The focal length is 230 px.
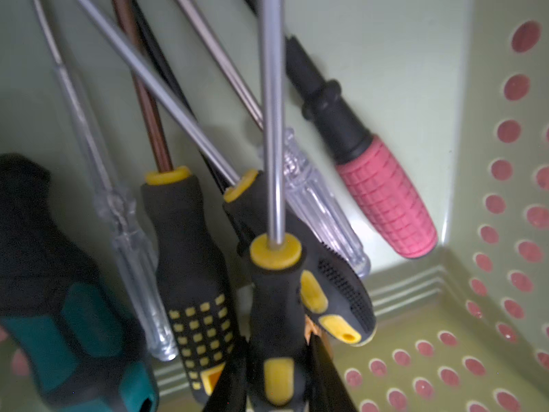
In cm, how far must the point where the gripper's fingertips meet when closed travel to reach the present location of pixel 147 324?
5.8

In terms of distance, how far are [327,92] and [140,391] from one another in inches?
5.09

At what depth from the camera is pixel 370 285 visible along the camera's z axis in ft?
0.424

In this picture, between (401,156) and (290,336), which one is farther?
(401,156)

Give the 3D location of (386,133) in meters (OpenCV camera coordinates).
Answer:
(0.049, -0.030, 0.100)

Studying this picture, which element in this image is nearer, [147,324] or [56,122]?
[56,122]

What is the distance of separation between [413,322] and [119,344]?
15.5 cm

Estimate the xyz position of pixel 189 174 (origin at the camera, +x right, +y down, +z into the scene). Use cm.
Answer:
(-3.1, -1.0, 8.4)

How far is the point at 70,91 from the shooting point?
0.076 m

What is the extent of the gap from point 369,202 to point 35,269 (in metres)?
0.117

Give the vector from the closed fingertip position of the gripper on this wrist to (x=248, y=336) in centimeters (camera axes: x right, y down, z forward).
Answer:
(-1.7, 1.2, 2.5)

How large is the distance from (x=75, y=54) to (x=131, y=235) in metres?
0.058

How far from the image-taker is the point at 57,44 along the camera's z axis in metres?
0.072

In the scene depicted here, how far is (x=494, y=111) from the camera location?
0.088 metres

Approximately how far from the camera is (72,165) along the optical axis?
0.083m

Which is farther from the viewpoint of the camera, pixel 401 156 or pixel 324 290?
pixel 401 156

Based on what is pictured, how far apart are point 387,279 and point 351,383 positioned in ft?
0.184

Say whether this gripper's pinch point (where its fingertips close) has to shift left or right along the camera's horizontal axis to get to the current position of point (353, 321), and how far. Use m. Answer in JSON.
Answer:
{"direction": "right", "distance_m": 0.026}

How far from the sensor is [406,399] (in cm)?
11.1

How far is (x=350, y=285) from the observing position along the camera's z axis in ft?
0.271

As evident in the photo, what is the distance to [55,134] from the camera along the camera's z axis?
7.9cm

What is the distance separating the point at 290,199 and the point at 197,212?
0.036 meters

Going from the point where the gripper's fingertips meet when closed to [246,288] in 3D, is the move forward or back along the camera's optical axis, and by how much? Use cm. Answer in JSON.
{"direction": "forward", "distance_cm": 1.9}

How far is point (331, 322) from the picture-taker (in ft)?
0.278

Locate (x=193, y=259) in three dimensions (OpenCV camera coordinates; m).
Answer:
(-0.029, 0.018, 0.084)
